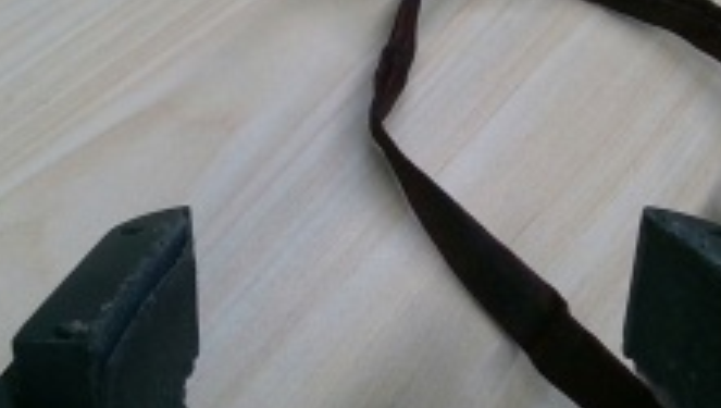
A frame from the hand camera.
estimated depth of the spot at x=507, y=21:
209 mm.
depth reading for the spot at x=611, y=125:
193 mm.
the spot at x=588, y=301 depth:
166 mm.
